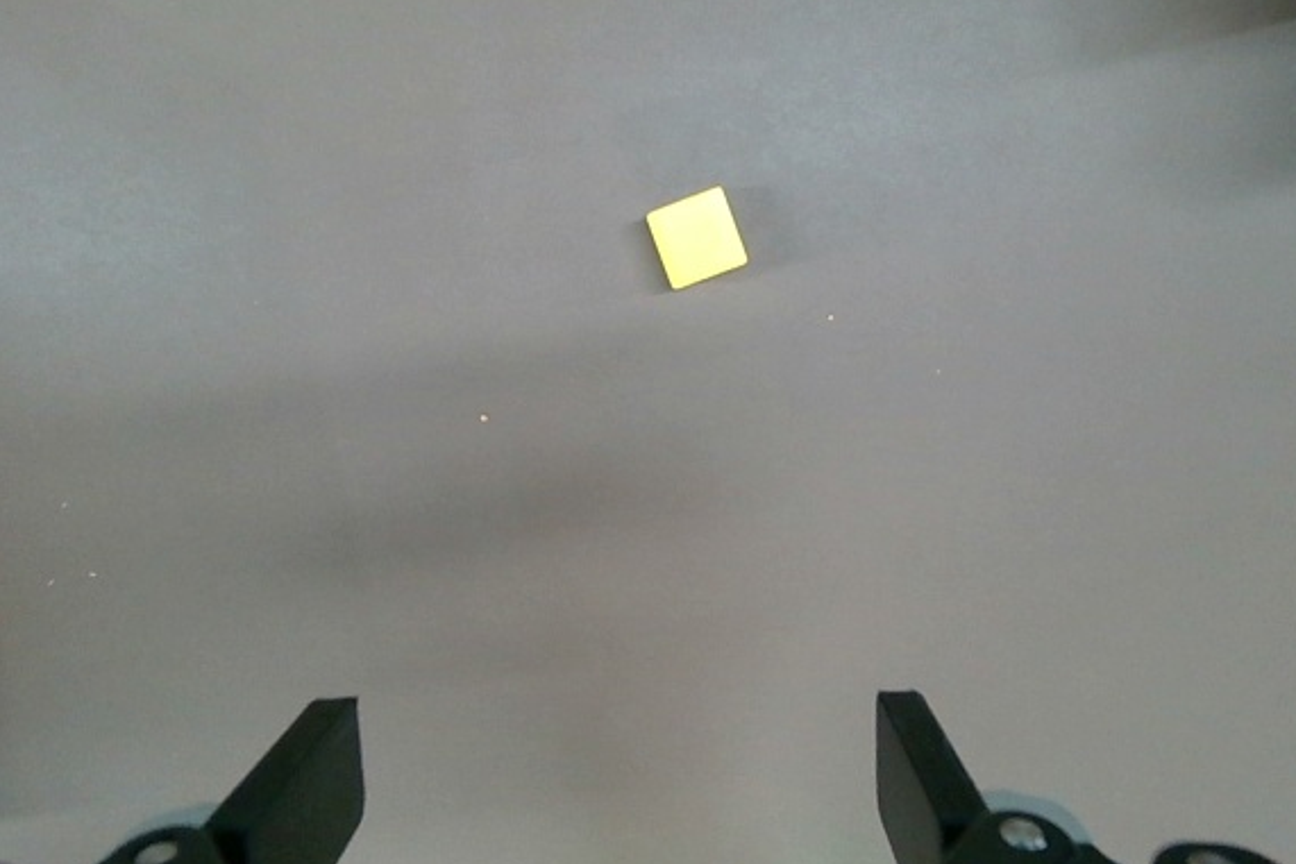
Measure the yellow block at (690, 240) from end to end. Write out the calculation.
Real span: about 4.9 cm
Edge pixels: (658, 252), (735, 224)
Span in pixels = sqrt((735 - 658)^2 + (252 - 224)^2) = 82 px
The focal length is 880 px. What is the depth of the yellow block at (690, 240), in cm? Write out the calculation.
Distance = focal length * real span / span in pixels = 880 * 4.9 / 82 = 52.6 cm
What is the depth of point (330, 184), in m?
0.58
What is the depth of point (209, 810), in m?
0.67
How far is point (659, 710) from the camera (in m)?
0.65
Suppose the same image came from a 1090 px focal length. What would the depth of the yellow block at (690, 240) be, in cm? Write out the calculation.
Distance = focal length * real span / span in pixels = 1090 * 4.9 / 82 = 65.1 cm
